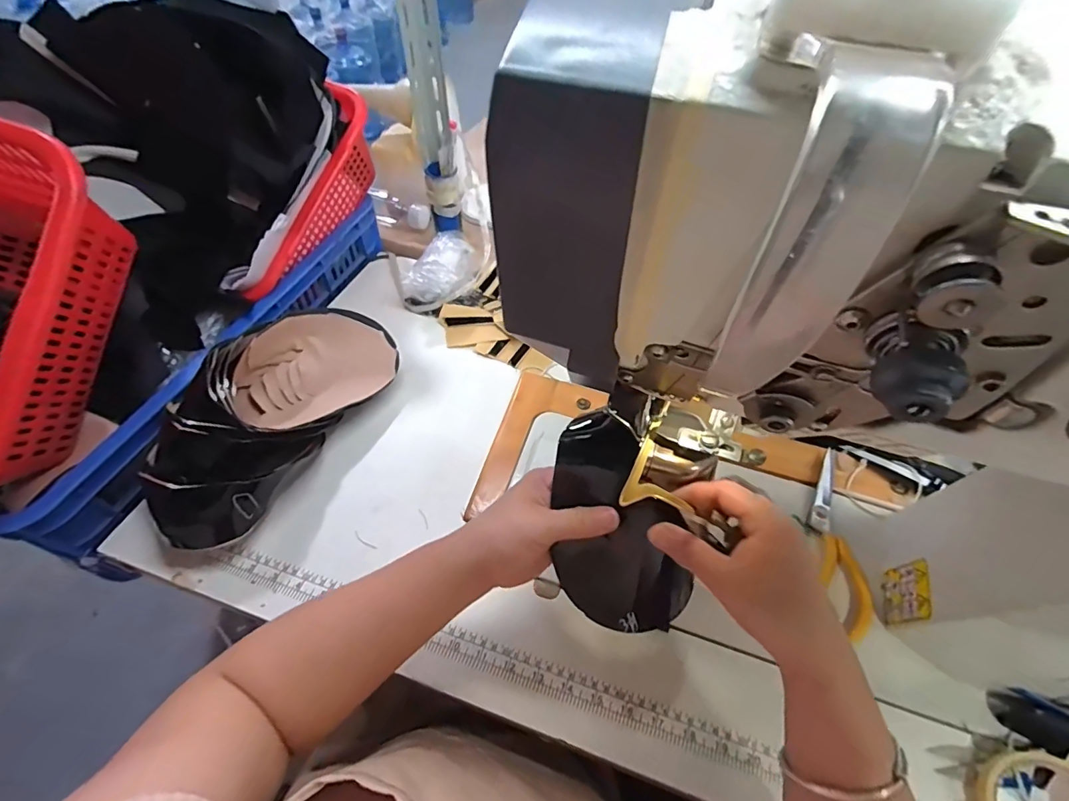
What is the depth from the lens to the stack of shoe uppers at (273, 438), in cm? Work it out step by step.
Opposite edges: (363, 315), (159, 534)
Actual span across the line of sight ≈ 32.2 cm
Span in the image = √((363 - 159)² + (534 - 315)²) = 299 px
Focal length ≈ 480 px
Distance = focal length · actual span / span in the image = 480 · 32.2 / 299 = 51.7 cm
